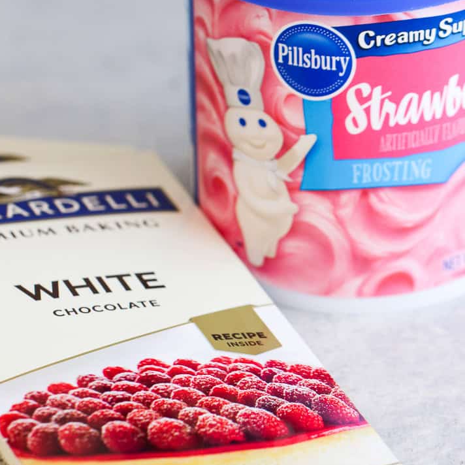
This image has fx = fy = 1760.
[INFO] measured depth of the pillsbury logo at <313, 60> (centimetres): 46.4
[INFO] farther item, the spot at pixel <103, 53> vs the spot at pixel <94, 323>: spot at pixel <103, 53>
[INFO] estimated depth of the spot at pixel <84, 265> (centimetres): 48.6
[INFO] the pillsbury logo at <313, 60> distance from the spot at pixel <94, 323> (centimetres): 9.0
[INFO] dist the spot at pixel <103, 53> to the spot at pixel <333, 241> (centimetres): 17.2
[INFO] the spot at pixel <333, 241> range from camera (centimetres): 49.1
